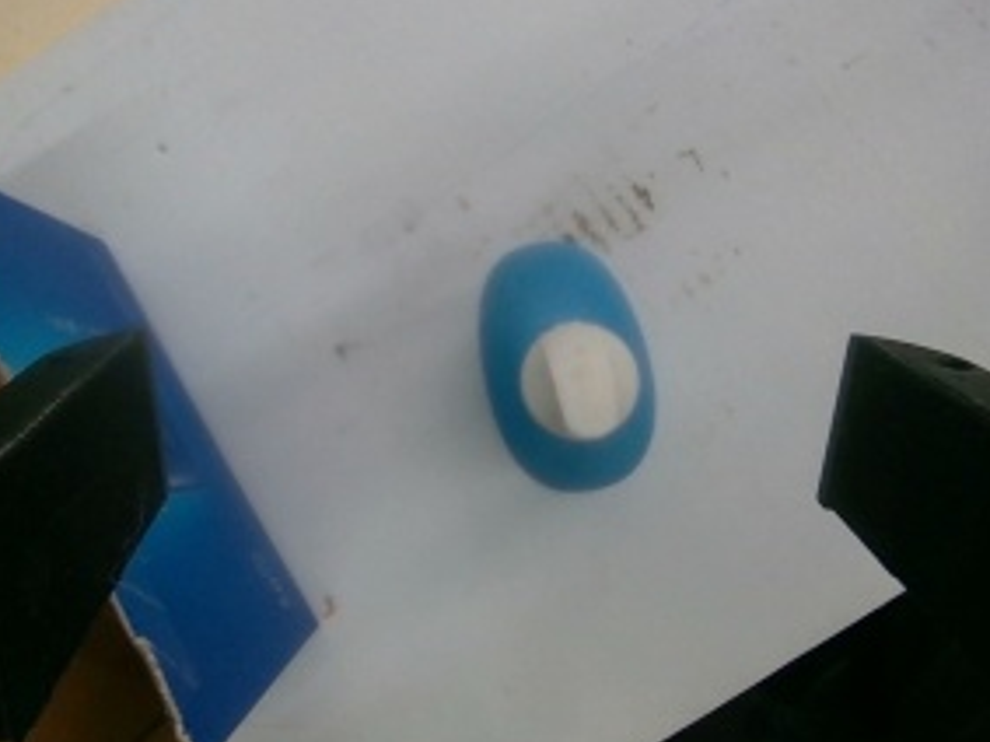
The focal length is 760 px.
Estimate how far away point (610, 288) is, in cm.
24.5
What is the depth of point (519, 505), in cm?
39.6
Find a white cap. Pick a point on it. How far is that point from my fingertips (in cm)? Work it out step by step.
Where the fingertips would meet: pixel (481, 390), depth: about 11.4 cm
White cap: pixel (578, 376), depth: about 20.6 cm
Forward = object depth - fingertip depth = 20.6 - 11.4 = 9.2 cm
Right of the fingertips: about 3.4 cm
Down from the fingertips: about 0.2 cm
Straight-line distance = sqrt(forward^2 + right^2 + down^2) = sqrt(9.2^2 + 3.4^2 + 0.2^2) = 9.8 cm
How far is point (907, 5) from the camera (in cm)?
39.6
